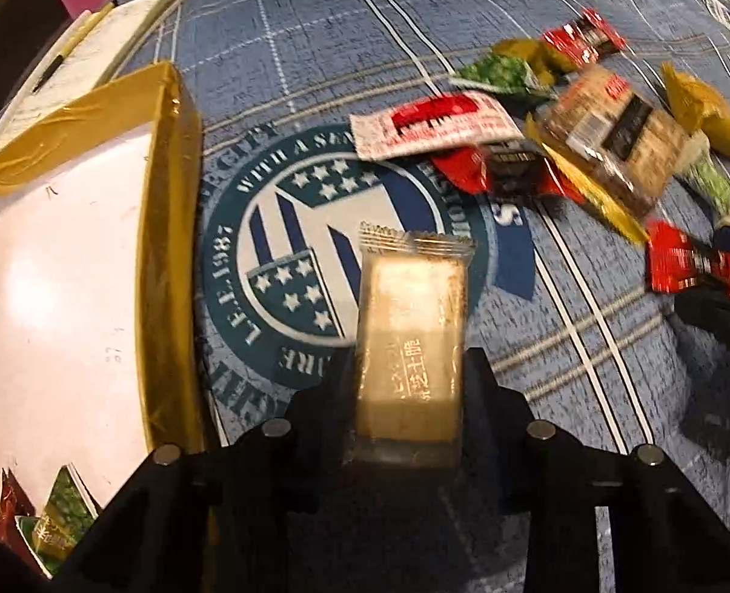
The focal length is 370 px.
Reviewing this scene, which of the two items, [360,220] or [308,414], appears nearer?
[308,414]

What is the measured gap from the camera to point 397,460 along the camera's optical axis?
10.7 centimetres

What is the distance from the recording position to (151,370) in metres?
0.098

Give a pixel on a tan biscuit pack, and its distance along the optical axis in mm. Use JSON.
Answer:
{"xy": [410, 345], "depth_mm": 114}

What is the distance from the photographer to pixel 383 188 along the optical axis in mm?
150

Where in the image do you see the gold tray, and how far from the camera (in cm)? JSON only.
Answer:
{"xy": [168, 242], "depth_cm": 12.2}

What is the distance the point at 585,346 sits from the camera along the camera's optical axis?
0.413 feet

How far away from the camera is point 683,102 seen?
135 millimetres

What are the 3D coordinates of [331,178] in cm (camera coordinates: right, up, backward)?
(-1.5, 5.0, -15.3)

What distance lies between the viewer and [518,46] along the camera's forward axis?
140 mm

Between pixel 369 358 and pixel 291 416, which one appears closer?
pixel 291 416

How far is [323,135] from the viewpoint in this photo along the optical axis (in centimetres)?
16.0

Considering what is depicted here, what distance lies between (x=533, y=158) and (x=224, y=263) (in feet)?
0.424

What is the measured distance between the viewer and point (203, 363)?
0.136m

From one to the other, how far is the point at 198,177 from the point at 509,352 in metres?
0.151

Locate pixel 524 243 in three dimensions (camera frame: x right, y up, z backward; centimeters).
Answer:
(6.4, 2.1, -13.9)

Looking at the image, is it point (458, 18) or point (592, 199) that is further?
point (458, 18)

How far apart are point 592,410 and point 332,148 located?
0.508 feet

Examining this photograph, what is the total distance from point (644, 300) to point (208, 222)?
0.636ft
